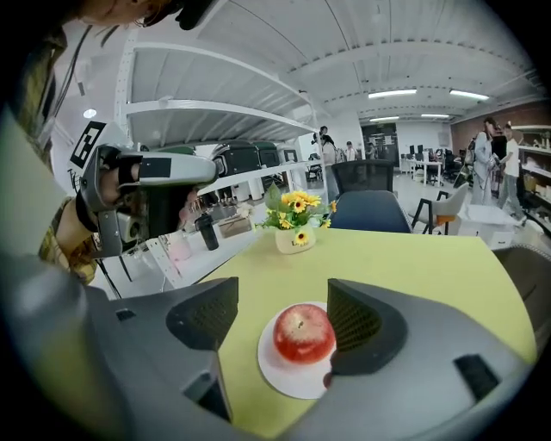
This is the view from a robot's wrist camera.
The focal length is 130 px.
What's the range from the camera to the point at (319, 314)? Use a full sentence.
In camera coordinates, the point at (319, 314) has a depth of 131 millimetres.
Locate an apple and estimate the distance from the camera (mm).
(304, 333), 113 millimetres
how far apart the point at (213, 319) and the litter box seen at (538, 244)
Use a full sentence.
The camera can't see the litter box from here.
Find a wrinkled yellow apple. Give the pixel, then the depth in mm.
There isn't a wrinkled yellow apple in this view.
